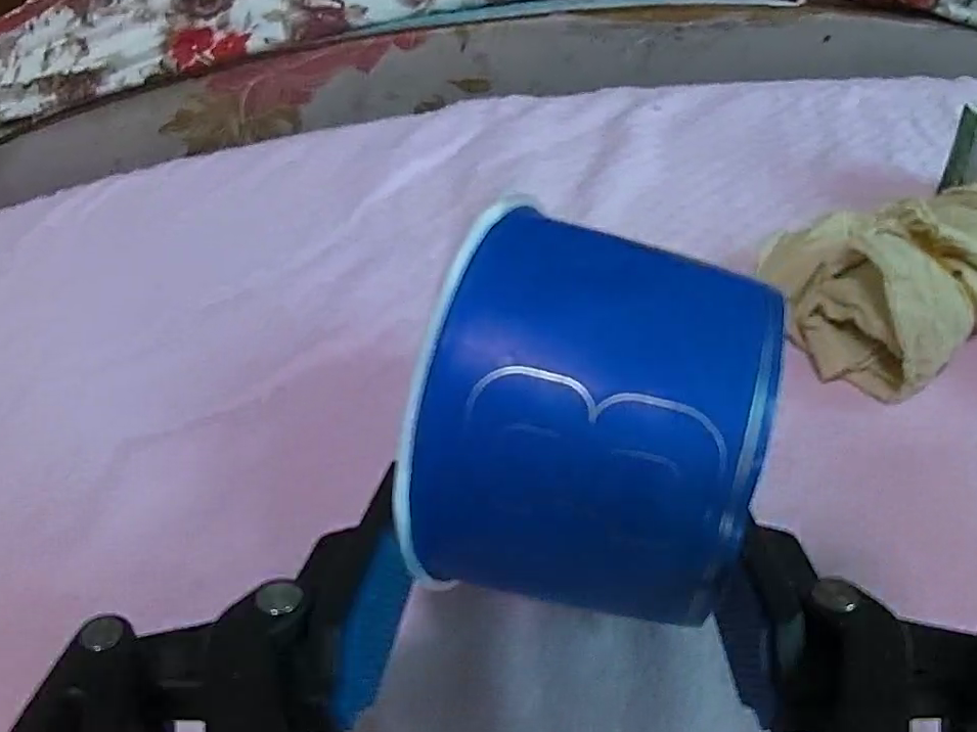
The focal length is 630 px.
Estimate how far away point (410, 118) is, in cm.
32.0
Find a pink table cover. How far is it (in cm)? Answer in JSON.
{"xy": [120, 394], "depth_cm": 18.5}
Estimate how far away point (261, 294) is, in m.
0.221
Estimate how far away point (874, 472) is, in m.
0.158
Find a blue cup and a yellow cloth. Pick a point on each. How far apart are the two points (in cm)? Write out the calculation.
Blue cup: pixel (585, 430), depth ≈ 9.0 cm
Yellow cloth: pixel (892, 287), depth ≈ 16.1 cm
Offset in the image plane ≈ 9.5 cm
Depth offset = 16.1 - 9.0 = 7.1 cm
Total distance = sqrt(offset in the image plane^2 + depth offset^2) = sqrt(9.5^2 + 7.1^2) = 11.9 cm
